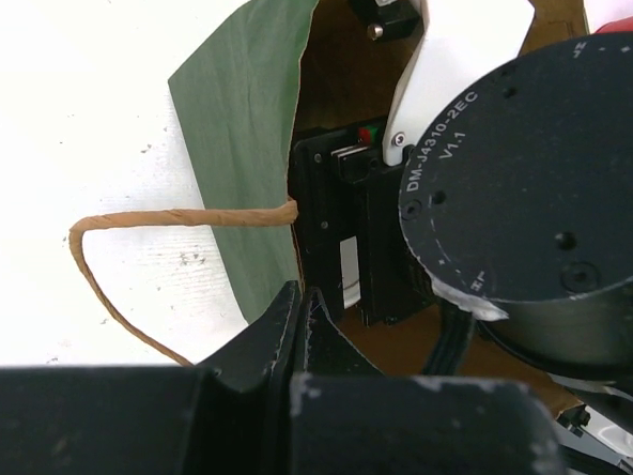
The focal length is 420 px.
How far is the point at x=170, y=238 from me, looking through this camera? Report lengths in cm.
Looks like 37.6cm.
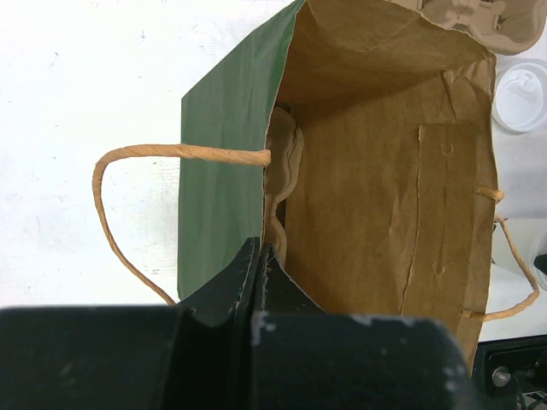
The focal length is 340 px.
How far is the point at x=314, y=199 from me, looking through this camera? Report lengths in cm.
Looks like 33.1cm.
